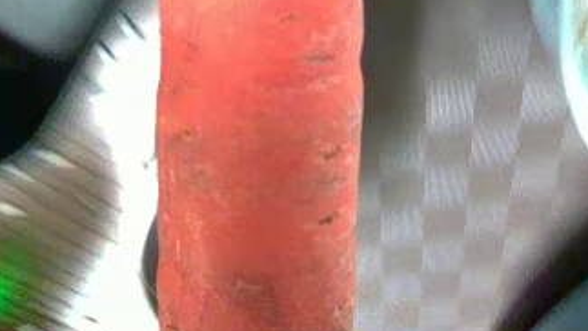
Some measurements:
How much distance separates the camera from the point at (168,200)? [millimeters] ~75 mm
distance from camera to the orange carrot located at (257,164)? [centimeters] ~7.0 cm
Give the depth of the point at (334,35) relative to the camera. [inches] ~2.9 in
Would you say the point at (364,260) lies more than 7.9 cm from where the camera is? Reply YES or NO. YES
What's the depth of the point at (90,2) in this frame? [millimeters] ~140 mm
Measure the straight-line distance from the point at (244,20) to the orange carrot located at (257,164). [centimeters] ~1.7 cm
